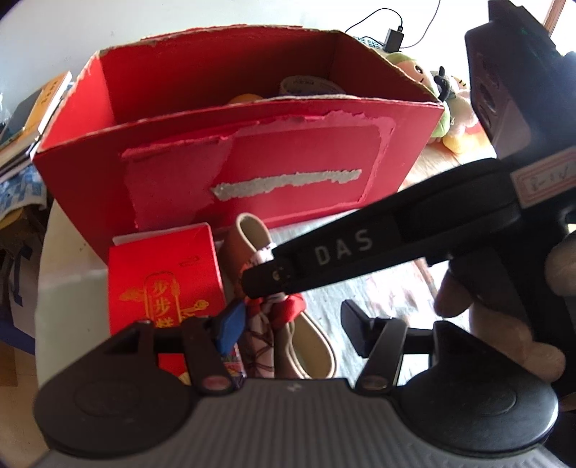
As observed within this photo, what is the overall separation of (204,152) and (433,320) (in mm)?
227

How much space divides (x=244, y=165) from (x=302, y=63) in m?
0.219

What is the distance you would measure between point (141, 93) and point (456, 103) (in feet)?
1.349

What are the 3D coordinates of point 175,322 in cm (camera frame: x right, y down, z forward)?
(-7.1, 4.9, 14.1)

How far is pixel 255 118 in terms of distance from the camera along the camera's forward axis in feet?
0.438

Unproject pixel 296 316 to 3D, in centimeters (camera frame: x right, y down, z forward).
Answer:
(0.0, 4.7, 16.0)

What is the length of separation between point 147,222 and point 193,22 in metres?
0.611

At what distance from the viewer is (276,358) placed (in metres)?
0.146

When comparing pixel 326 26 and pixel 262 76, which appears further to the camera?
pixel 326 26

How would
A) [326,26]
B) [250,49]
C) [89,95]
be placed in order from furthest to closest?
[326,26] > [250,49] > [89,95]

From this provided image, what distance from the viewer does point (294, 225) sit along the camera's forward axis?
242 mm

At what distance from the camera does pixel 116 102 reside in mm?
229

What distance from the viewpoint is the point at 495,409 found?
4.1 cm

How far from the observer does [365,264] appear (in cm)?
7.9

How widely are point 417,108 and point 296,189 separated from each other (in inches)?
4.46

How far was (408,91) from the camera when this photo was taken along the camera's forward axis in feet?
0.671

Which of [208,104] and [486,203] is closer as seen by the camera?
[486,203]

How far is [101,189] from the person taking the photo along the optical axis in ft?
0.417

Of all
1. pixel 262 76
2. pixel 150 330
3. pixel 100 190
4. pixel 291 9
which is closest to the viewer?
pixel 150 330

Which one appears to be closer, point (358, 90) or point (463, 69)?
point (358, 90)

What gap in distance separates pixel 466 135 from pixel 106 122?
47.1 cm

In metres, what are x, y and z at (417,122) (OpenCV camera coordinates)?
(0.096, -0.091, 0.182)

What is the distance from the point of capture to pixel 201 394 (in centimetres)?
5.6
